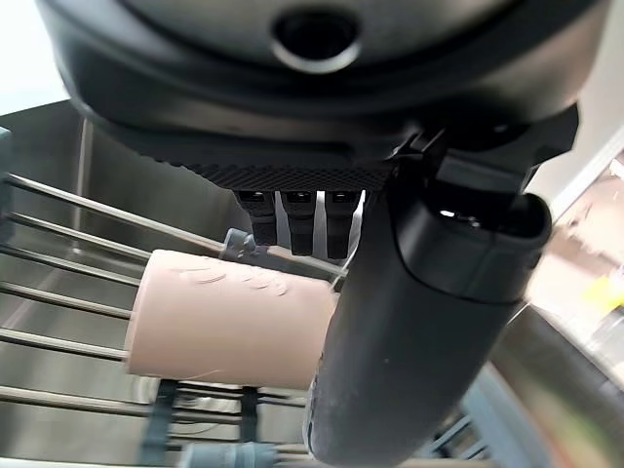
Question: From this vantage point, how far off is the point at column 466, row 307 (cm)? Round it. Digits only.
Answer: 7

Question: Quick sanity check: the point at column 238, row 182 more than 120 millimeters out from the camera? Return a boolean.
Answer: false

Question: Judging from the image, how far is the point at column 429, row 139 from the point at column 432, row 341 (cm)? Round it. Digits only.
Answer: 5

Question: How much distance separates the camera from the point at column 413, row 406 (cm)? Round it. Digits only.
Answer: 9

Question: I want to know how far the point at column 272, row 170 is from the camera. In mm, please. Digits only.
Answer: 86

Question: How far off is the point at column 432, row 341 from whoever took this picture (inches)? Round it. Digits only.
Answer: 3

